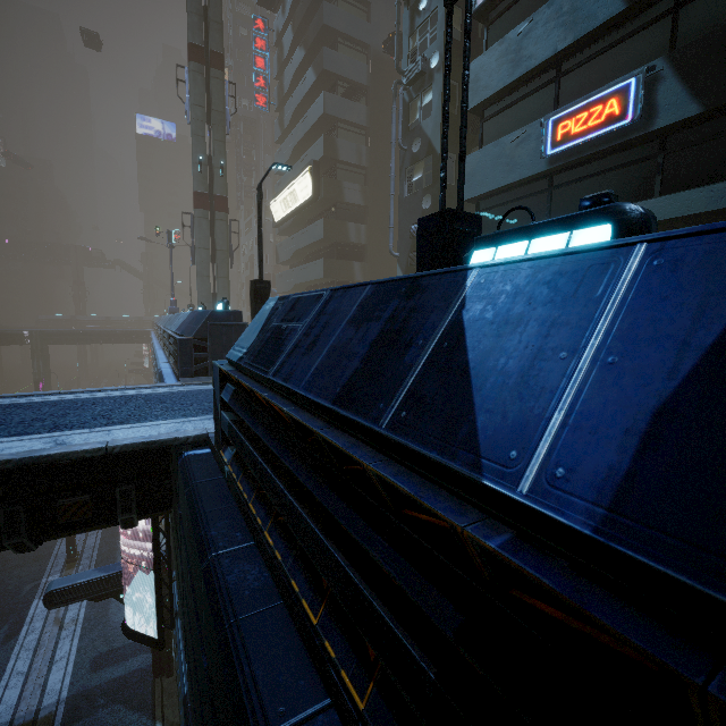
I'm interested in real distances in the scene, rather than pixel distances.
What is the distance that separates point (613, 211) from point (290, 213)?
33543mm

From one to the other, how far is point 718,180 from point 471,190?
21.9 feet

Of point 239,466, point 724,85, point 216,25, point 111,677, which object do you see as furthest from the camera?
point 216,25

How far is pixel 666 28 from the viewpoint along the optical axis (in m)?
8.10

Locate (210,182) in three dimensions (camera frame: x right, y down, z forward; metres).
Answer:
(-10.21, -12.10, 24.28)

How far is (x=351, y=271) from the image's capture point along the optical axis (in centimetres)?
2944

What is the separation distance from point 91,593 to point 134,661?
4.72 meters

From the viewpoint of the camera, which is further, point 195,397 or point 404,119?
point 404,119

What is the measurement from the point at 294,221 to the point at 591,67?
90.9 ft

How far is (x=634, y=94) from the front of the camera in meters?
8.28

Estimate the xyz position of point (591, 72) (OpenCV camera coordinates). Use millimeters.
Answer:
(5962, -7590, 9469)

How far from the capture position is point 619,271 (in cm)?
113

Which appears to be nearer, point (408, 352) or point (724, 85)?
point (408, 352)

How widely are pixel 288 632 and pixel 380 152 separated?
3334 cm

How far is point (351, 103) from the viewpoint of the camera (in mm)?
27922

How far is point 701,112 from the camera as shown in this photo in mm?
7422

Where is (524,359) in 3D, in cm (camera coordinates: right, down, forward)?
(53, -1, 119)

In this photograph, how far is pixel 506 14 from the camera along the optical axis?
11547mm

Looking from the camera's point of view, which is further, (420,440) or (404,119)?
(404,119)

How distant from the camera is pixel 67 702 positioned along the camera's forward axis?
13109 millimetres

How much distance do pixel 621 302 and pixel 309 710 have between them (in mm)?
2245

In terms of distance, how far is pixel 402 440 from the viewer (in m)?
1.37

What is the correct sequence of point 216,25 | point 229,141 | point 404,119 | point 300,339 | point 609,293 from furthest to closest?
point 229,141 > point 216,25 > point 404,119 > point 300,339 > point 609,293
